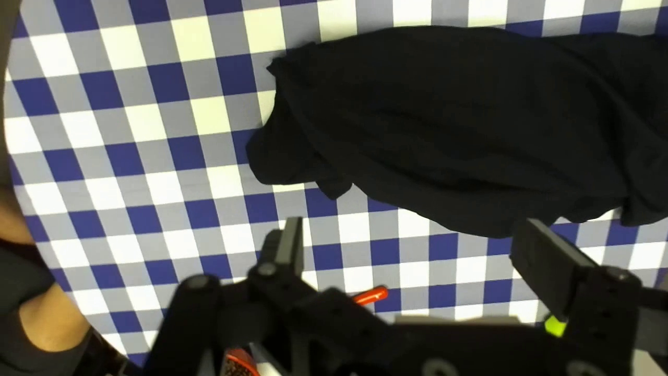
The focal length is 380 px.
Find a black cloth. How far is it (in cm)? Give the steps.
Position in the image: (444, 120)
Opposite edges: (455, 229), (462, 28)
Size in the image = √((462 − 455)² + (229 − 28)²) = 201 px
True size ≈ 22.5 cm
Distance from the camera = focal length × true size / size in the image = 380 × 22.5 / 201 = 42.5 cm
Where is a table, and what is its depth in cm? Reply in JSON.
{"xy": [125, 156], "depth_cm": 48.3}
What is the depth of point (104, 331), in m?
0.605
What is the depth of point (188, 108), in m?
0.456
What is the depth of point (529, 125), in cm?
41.7
